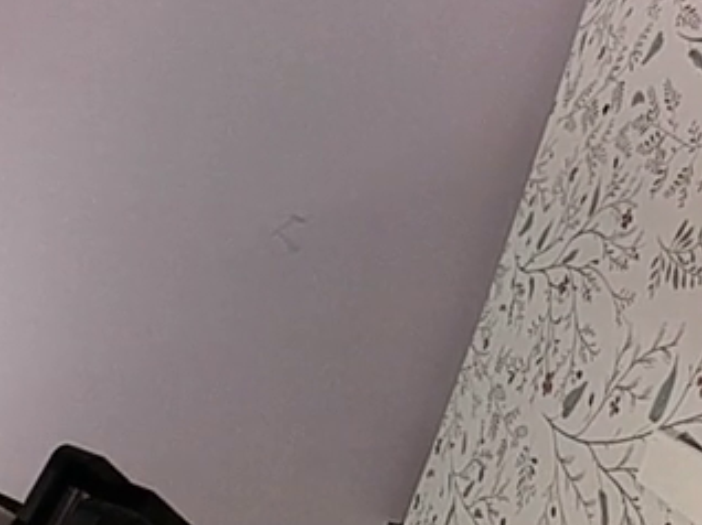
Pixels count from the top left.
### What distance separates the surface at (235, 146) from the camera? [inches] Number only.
29.8

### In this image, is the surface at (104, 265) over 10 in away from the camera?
yes

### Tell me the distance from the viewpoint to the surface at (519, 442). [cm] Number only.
51.5

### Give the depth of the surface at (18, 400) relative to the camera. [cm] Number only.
78.3

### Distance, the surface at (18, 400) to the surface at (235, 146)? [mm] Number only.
374

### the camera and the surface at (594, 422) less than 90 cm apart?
yes

